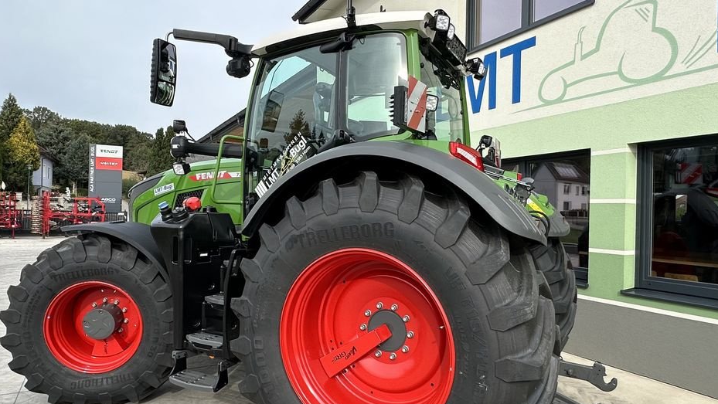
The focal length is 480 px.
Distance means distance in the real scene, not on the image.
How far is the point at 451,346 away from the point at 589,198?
3.32 m

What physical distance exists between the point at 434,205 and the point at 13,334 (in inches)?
108

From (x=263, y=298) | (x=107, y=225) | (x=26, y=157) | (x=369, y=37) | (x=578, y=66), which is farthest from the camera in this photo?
(x=26, y=157)

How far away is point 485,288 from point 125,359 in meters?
2.31

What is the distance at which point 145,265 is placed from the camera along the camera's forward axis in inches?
114

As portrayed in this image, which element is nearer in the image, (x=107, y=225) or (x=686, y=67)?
(x=107, y=225)

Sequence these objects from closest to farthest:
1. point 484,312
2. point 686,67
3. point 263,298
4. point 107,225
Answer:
point 484,312 < point 263,298 < point 107,225 < point 686,67

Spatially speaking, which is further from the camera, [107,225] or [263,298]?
[107,225]

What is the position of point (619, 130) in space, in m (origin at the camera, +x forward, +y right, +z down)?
(4.23, 2.25, -0.62)

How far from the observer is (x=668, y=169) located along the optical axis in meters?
4.04

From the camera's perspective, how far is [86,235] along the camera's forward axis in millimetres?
3082

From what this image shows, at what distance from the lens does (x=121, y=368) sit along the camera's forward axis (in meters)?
2.86

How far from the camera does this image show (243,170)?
2949mm

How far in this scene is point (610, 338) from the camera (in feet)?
13.8

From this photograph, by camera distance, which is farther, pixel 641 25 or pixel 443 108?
pixel 641 25

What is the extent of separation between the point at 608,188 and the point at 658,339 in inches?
51.4

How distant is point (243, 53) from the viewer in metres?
2.98

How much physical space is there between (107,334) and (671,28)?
4654 millimetres

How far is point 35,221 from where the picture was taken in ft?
64.4

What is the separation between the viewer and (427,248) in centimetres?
182

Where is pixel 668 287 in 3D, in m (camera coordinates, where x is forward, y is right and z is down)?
(3.97, 2.52, 0.70)

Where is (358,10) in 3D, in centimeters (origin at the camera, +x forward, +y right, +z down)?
(833, -2, -329)

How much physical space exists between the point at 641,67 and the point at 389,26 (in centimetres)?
270
